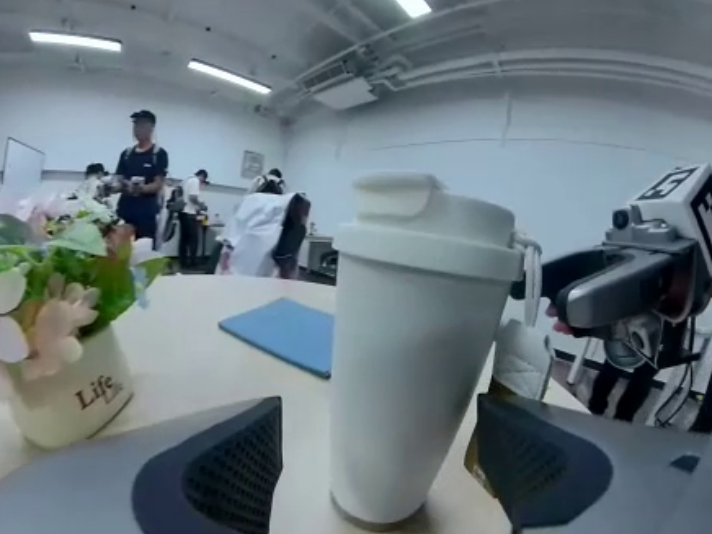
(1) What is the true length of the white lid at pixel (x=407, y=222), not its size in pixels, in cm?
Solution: 6.1 centimeters.
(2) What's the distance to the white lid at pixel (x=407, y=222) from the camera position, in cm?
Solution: 8.2 centimeters.
